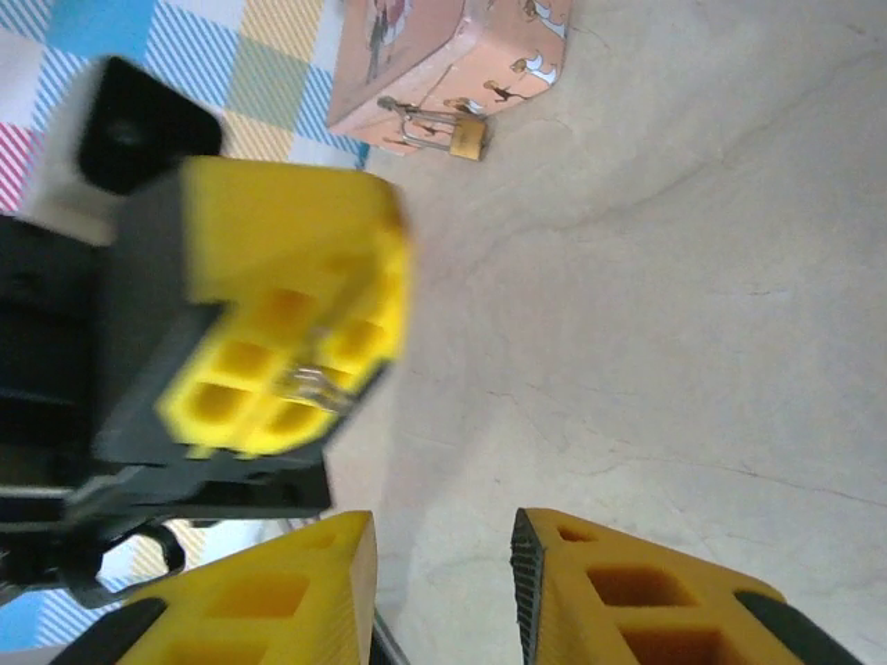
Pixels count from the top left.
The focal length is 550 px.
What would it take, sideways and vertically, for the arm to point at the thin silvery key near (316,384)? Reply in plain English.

Shift 2.7cm to the left and 1.2cm up.

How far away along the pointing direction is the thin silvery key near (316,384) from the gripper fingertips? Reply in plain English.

3.1cm in the pointing direction.

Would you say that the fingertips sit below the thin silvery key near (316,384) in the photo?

Yes.

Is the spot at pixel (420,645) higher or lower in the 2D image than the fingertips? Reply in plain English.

In the 2D image, the spot at pixel (420,645) appears lower than the fingertips.

